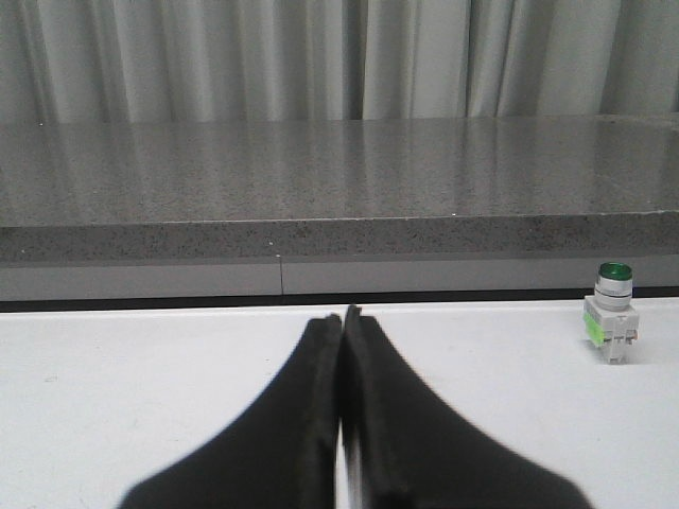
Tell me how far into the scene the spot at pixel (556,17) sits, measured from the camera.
Depth: 1107 mm.
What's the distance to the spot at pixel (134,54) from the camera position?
Depth: 1080 mm.
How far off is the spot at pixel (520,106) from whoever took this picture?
The depth is 1152 mm.
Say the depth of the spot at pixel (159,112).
Close to 1142 mm.
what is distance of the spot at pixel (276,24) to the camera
That's 1059 mm.
